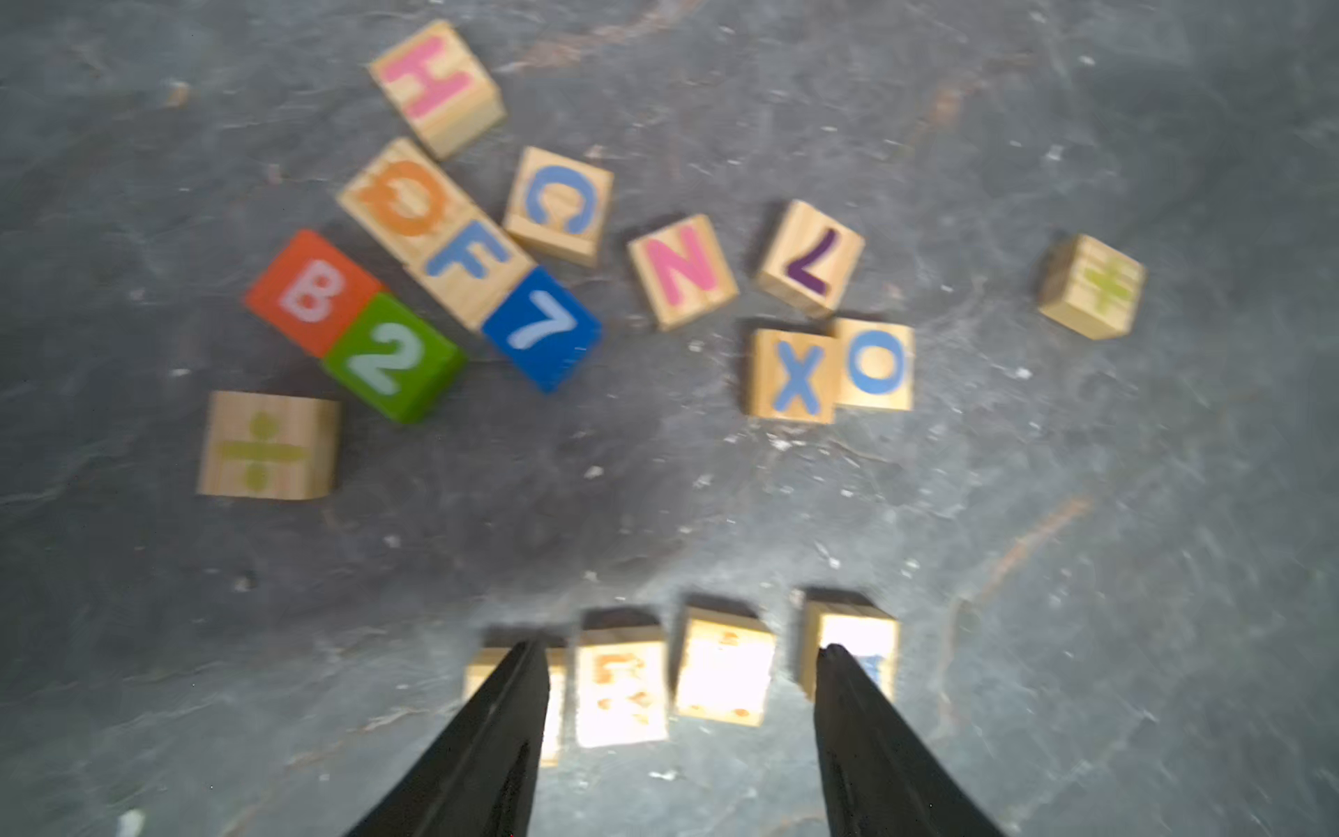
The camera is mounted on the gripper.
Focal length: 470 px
Rotating the picture 90 degrees counterclockwise, which would sit farther left, the cube at [806, 268] or the block at [272, 437]?
A. the cube
B. the block
A.
Is a small leftward camera yaw a good way to centre the block at [272, 437]?
A. yes
B. no
A.
To crop away whatever lies beyond the cube at [806, 268], on the side opposite the block at [272, 437], which edge of the image would you trim, left or right?
A. left
B. right
B.
